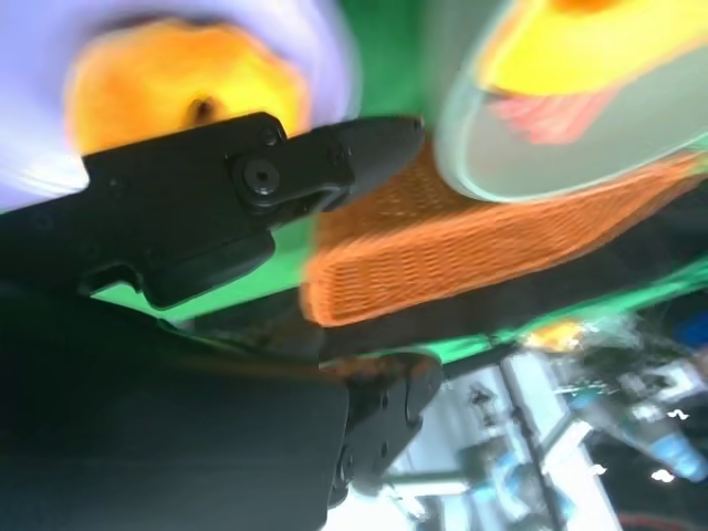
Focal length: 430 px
Guess how far the spot at pixel (149, 24) is from the lens. Tell me briefly.
The spot at pixel (149, 24) appears at a camera distance of 0.169 meters.
Give me the range from the camera to the bread at (181, 82). Tell me briefly.
In camera coordinates, the bread at (181, 82) has a depth of 0.177 meters.
So how far away from us is the plate at (322, 43) in this picture? Tell me briefly.
Looking through the camera, the plate at (322, 43) is about 0.193 meters away.
Is it the case that the spot at pixel (270, 293) lies farther from the camera than the spot at pixel (277, 97)?
Yes.
